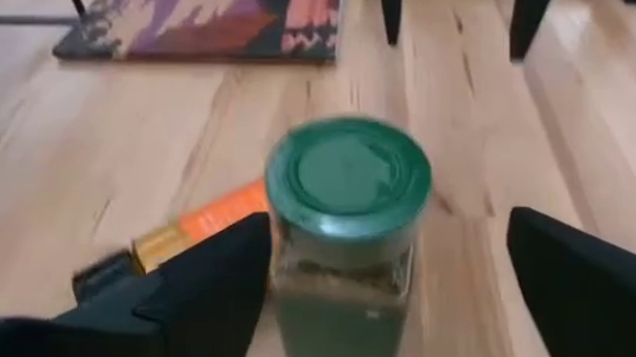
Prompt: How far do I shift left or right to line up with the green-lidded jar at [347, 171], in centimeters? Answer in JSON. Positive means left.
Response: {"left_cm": 1.1}

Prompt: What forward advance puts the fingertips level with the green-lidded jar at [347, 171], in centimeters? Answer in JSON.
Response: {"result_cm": 1.4}

